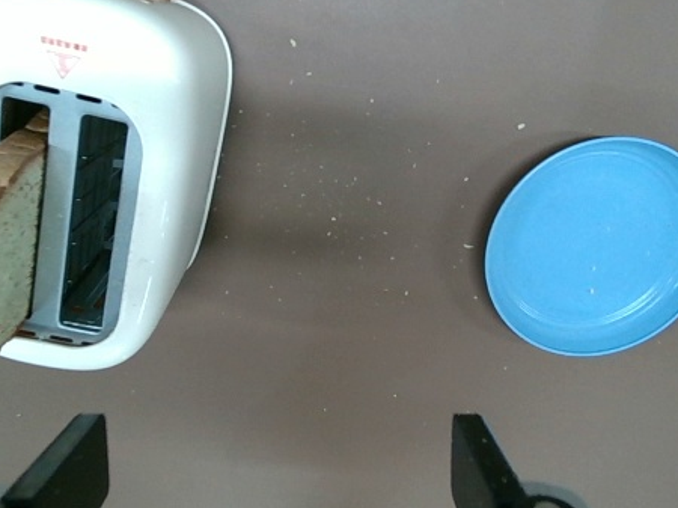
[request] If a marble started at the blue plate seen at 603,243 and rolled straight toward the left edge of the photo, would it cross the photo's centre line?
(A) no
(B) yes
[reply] B
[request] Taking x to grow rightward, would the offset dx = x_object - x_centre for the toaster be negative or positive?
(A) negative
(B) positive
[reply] A
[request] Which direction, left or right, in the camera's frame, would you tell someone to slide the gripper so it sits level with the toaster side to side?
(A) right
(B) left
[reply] B
